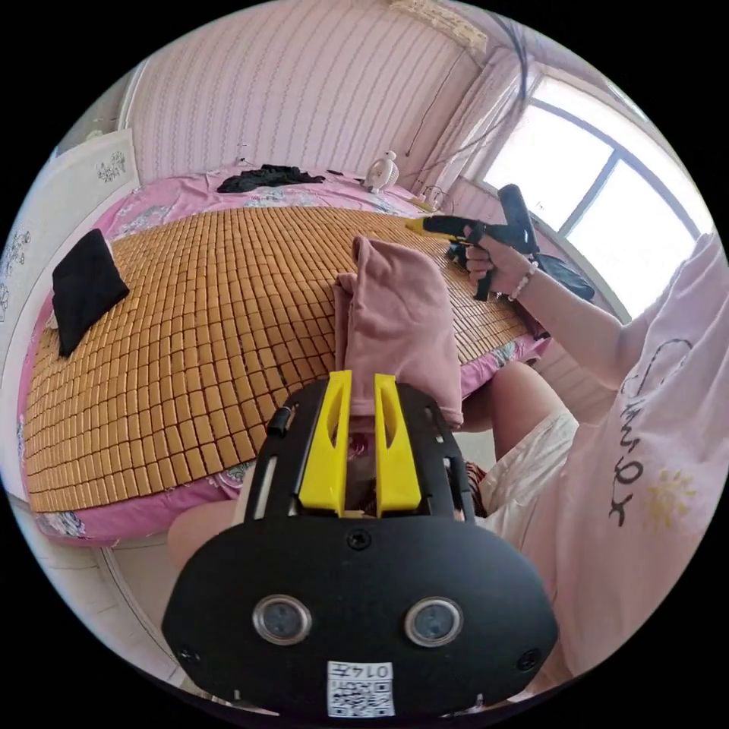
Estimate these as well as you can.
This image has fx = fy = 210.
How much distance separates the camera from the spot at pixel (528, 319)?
Roughly 89.1 cm.
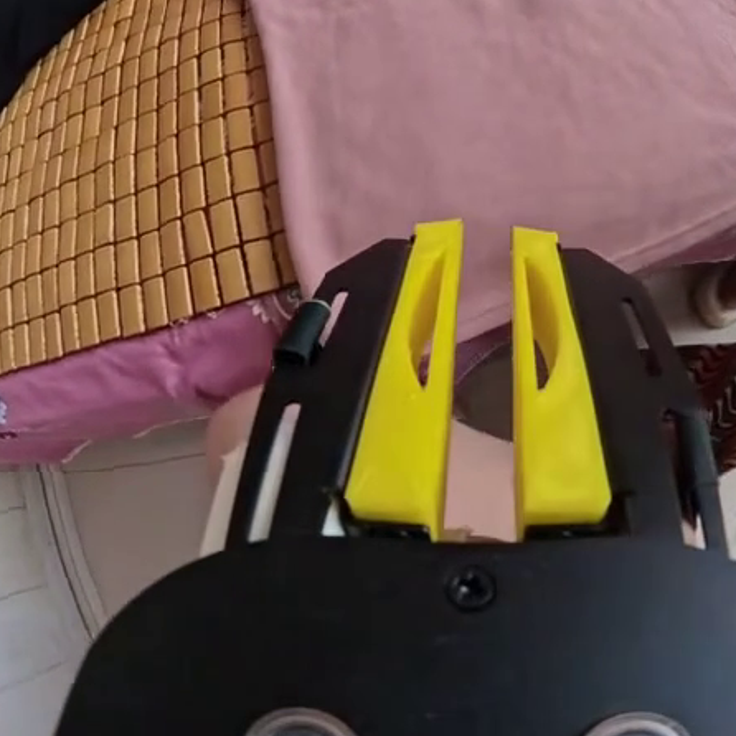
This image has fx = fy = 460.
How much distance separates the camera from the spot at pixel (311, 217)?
Roughly 41.5 cm.
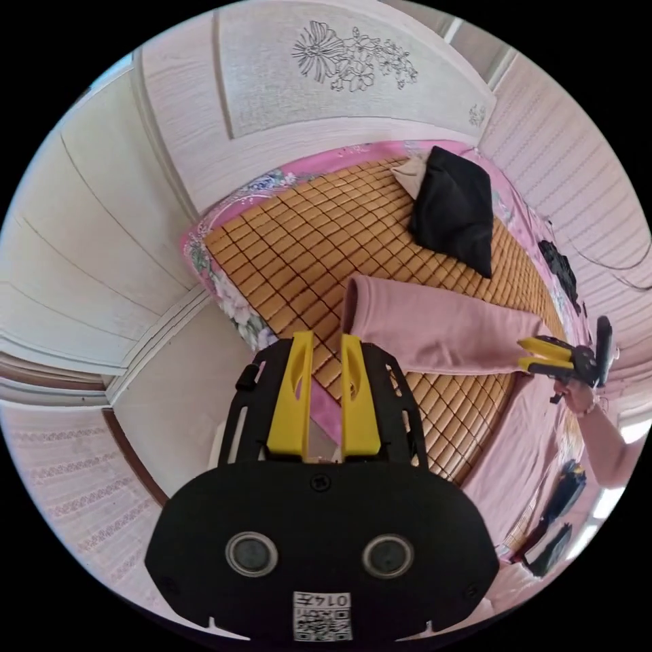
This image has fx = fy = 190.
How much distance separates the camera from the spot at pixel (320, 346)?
Roughly 34.0 cm.
